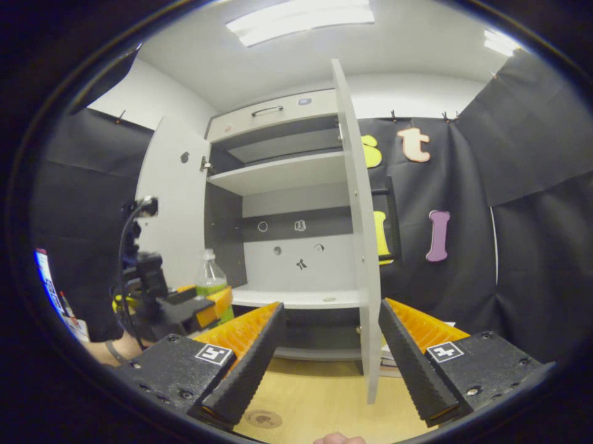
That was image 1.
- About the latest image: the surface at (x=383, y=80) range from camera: 1.116 m
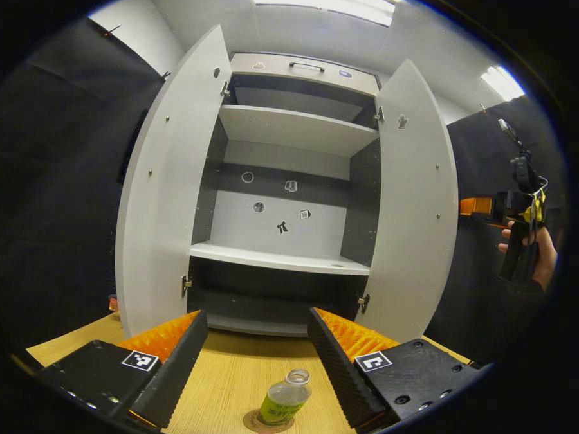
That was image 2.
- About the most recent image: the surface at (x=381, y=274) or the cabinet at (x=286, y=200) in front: the surface at (x=381, y=274)
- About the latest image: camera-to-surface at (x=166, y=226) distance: 0.283 m
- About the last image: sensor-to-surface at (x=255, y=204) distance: 0.697 m
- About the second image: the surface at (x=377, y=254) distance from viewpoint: 0.463 m
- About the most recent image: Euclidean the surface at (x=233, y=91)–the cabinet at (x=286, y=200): 0.476 m
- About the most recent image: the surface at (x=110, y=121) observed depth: 0.544 m
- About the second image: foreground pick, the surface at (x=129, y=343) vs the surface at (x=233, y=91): the surface at (x=129, y=343)
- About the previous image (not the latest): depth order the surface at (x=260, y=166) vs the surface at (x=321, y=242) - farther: the surface at (x=321, y=242)
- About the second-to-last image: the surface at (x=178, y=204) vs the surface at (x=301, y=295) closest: the surface at (x=178, y=204)
